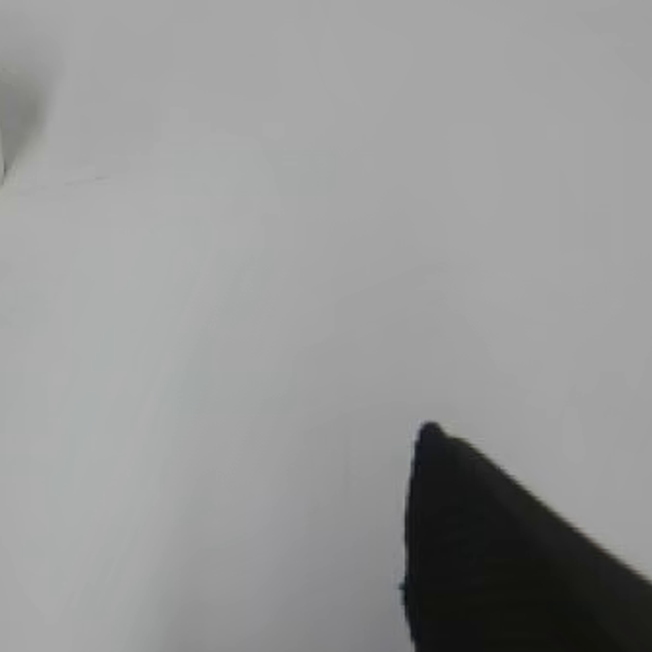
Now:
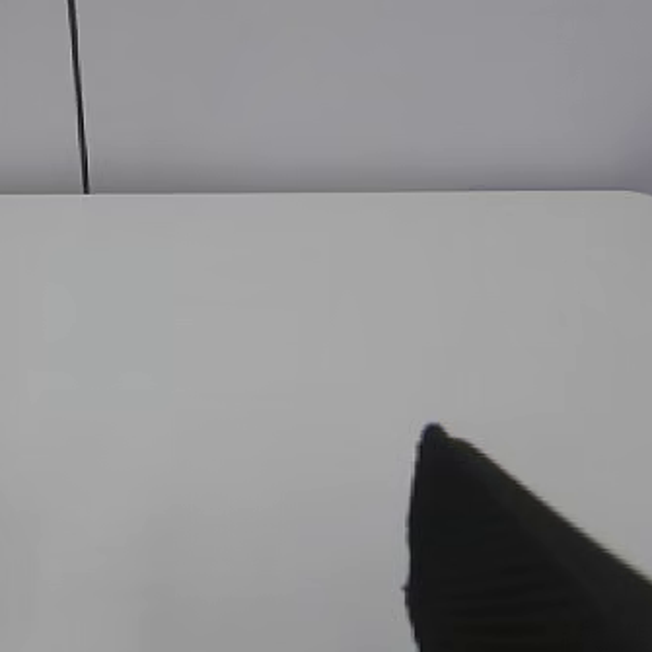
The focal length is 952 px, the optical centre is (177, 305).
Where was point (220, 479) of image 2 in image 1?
[311, 46]
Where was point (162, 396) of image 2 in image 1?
out of view
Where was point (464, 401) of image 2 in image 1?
out of view
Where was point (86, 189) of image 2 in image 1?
out of view
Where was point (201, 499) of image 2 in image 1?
[293, 60]
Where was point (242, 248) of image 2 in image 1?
out of view
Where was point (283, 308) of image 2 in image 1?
out of view
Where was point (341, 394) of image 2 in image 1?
out of view
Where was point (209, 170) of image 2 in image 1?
out of view
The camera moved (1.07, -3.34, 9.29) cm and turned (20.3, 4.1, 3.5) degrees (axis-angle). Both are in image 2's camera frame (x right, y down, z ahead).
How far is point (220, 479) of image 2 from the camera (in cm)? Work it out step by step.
Same point in image 1: (311, 46)
Lens distortion: small
Corrected for the turn = (311, 46) rotated by (-20.3, -4.1, -3.5) degrees = (233, 385)
Parallax in y = 385 - 479 = -94 px
Pixels from centre = 385 - 305 = 80 px
Depth = (focal length * move down - pixels from centre * move ahead) / parallax = (952 * (-3.34) - 80 * 9.29) / (-94) = (-3179.68 - 743.2) / (-94) = -3922.88 / (-94) = 41.7 cm
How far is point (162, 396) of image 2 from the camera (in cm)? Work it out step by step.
Same point in image 1: out of view, so can't triangulate
Depth ≈ 46.7 cm
